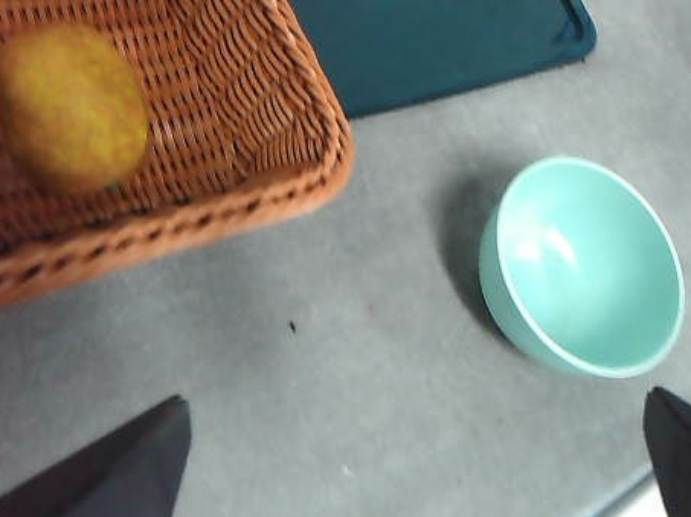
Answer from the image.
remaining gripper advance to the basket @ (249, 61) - 0.239 m
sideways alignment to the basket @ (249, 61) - left by 0.083 m
